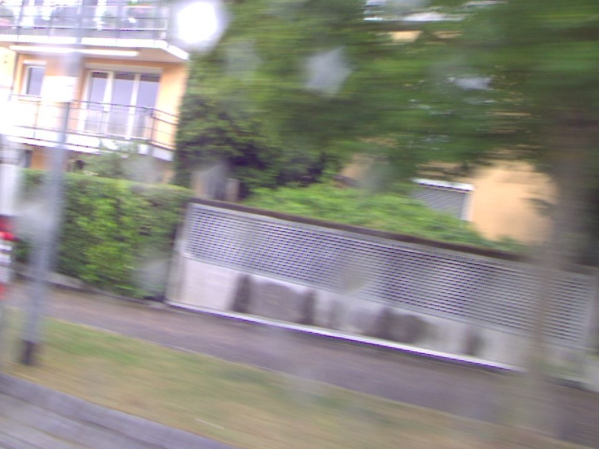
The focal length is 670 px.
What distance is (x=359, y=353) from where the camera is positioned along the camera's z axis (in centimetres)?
951

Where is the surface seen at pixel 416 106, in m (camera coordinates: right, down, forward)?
(0.71, -0.71, 4.39)

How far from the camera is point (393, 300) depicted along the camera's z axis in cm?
989

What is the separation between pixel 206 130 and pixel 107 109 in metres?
9.87

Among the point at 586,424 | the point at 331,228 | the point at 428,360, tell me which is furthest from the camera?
the point at 331,228

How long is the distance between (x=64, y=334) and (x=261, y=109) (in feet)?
11.7

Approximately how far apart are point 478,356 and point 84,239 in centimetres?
665

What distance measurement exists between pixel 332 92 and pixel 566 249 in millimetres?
1870

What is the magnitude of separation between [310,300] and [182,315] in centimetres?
220

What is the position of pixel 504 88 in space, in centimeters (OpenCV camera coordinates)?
(114, -74, 410)

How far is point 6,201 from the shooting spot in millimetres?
4553

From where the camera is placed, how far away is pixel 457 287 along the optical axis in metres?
9.63

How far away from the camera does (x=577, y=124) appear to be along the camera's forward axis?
452 centimetres

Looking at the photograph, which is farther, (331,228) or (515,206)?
(515,206)

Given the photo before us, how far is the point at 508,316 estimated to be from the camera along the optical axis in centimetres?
935

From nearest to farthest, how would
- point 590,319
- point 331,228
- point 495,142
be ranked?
point 495,142
point 590,319
point 331,228

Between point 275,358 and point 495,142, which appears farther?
point 275,358

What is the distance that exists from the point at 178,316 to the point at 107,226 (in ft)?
6.77

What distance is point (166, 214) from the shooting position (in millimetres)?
11002

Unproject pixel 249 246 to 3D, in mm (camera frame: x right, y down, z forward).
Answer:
(-823, 339, 10768)

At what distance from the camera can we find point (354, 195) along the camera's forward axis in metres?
11.9

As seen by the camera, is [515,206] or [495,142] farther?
[515,206]

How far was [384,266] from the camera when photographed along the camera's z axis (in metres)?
10.0
